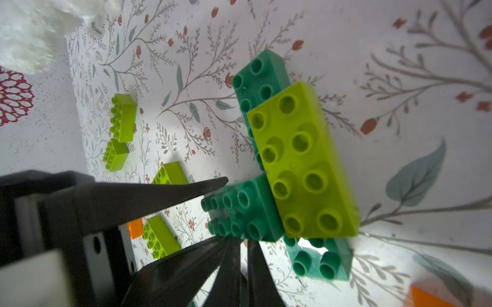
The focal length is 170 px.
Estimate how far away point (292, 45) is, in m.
0.110
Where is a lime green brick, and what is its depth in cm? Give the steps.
Pixel: (123, 110)
Edges: (122, 142), (124, 94)
Size in the image = sqrt((124 - 122)^2 + (142 - 94)^2) = 48 px
Real size ≈ 7.0 cm
Distance from the camera = focal length * real size / size in the image = 170 * 7.0 / 48 = 24.8 cm
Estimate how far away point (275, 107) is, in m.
0.077
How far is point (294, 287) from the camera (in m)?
0.133
